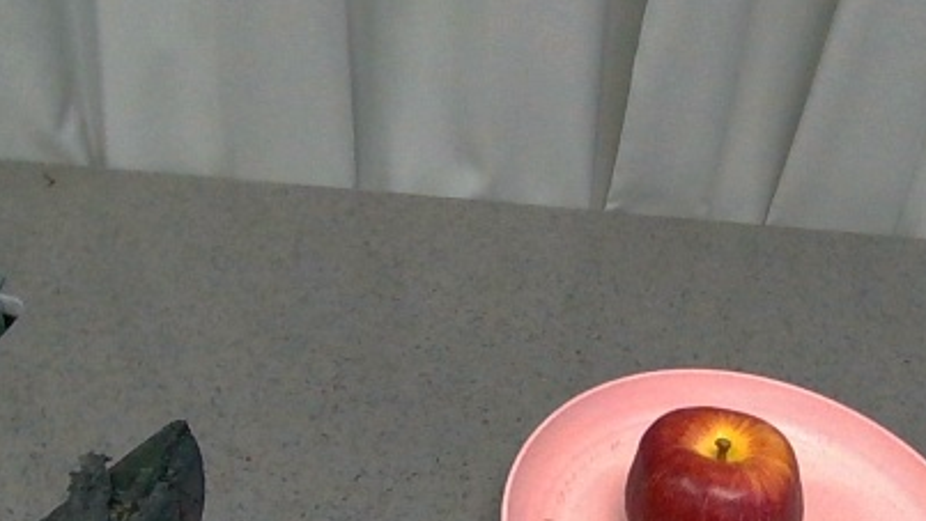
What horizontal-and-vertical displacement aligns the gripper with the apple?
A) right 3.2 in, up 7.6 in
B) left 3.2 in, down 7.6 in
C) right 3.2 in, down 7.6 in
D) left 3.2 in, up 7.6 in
C

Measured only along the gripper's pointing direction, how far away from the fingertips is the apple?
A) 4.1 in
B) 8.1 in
B

